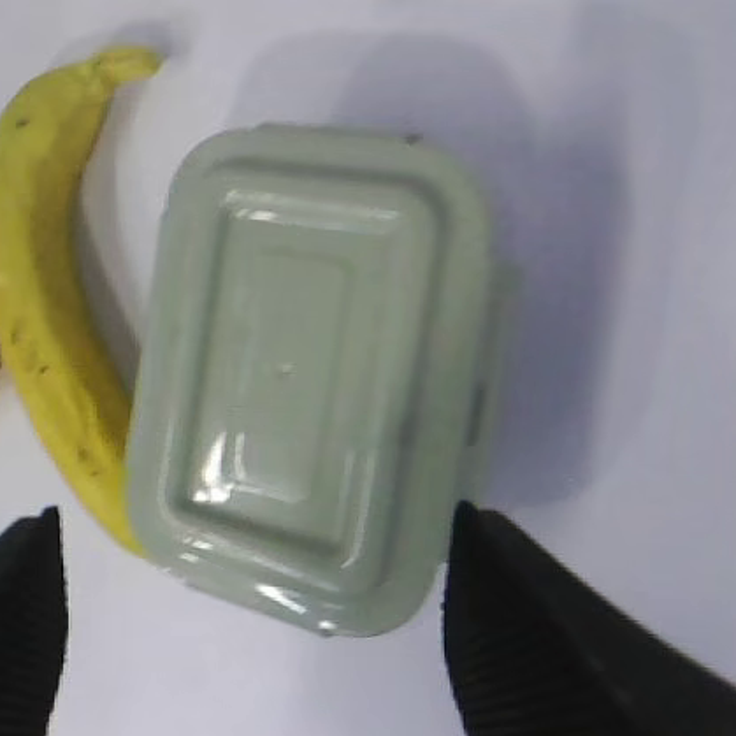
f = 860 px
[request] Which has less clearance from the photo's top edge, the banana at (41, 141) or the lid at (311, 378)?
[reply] the banana
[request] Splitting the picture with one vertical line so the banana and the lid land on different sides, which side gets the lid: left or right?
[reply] right
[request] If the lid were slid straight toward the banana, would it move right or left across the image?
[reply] left
